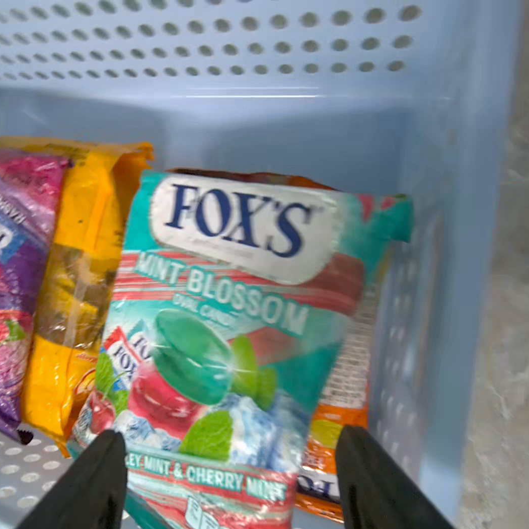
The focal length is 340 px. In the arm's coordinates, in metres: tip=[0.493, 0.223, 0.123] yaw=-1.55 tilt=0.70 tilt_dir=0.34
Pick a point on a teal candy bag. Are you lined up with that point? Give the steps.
Teal candy bag: at (246, 271)
Going straight down, the gripper lands at: (259, 458)
Offset right in the picture: about -0.005 m
Offset up in the picture: about 0.071 m
Picture right, in the arm's axes = (cos(yaw), sin(yaw)) = (cos(-1.55), sin(-1.55)) = (0.021, -1.000)
Picture up, in the arm's axes = (-sin(yaw), cos(yaw)) = (1.000, 0.021)
Move = offset right * picture right + offset up * picture up = -0.005 * (0.021, -1.000) + 0.071 * (1.000, 0.021) = (0.071, 0.006) m
New position = tip + move = (0.493, 0.223) + (0.071, 0.006) = (0.564, 0.229) m
Distance to move = sqrt(0.071^2 + 0.006^2) = 0.071 m
Lined up (within 0.02 m)? 0.071 >= 0.02, so no
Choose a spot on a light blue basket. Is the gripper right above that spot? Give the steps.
Light blue basket: at (357, 95)
Going straight down, the gripper lands at: (259, 458)
Offset right in the picture: about 0.054 m
Offset up in the picture: about 0.182 m
Picture right, in the arm's axes = (cos(yaw), sin(yaw)) = (cos(-1.55), sin(-1.55)) = (0.021, -1.000)
Picture up, in the arm's axes = (-sin(yaw), cos(yaw)) = (1.000, 0.021)
Move = offset right * picture right + offset up * picture up = 0.054 * (0.021, -1.000) + 0.182 * (1.000, 0.021) = (0.183, -0.050) m
New position = tip + move = (0.493, 0.223) + (0.183, -0.050) = (0.676, 0.173) m
Distance to move = sqrt(0.183^2 + (-0.050)^2) = 0.190 m
Lined up (within 0.02 m)? 0.190 >= 0.02, so no
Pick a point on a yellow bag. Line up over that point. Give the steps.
Yellow bag: at (102, 179)
Going straight down, the gripper lands at: (259, 458)
Offset right in the picture: about -0.088 m
Offset up in the picture: about 0.130 m
Picture right, in the arm's axes = (cos(yaw), sin(yaw)) = (cos(-1.55), sin(-1.55)) = (0.021, -1.000)
Picture up, in the arm's axes = (-sin(yaw), cos(yaw)) = (1.000, 0.021)
Move = offset right * picture right + offset up * picture up = -0.088 * (0.021, -1.000) + 0.130 * (1.000, 0.021) = (0.128, 0.091) m
New position = tip + move = (0.493, 0.223) + (0.128, 0.091) = (0.621, 0.314) m
Distance to move = sqrt(0.128^2 + 0.091^2) = 0.157 m
Lined up before moving (within 0.02 m)? 0.157 >= 0.02, so no
